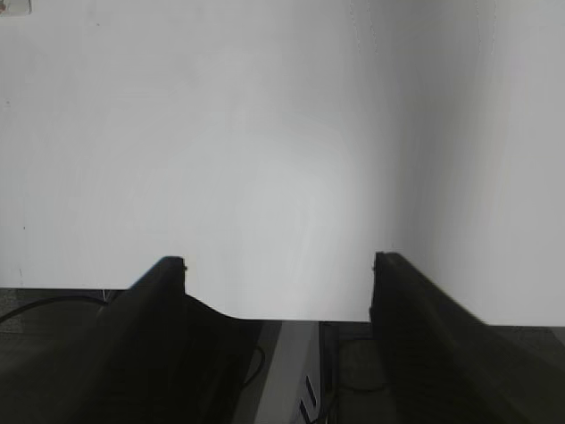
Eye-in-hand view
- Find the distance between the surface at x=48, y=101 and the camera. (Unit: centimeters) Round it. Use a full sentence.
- From where the picture was taken, the surface at x=48, y=101 is about 32 centimeters away.
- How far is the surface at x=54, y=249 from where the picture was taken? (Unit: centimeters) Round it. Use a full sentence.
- The surface at x=54, y=249 lies at roughly 35 centimeters from the camera.
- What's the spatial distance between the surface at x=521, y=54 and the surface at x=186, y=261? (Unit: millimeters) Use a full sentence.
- Going straight from the surface at x=521, y=54 to the surface at x=186, y=261 covers 270 millimeters.
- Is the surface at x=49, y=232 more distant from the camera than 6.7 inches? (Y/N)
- Y.
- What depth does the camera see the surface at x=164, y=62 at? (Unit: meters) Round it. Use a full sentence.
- In this image, the depth of the surface at x=164, y=62 is roughly 0.30 meters.
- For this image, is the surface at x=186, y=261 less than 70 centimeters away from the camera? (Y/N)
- Y.
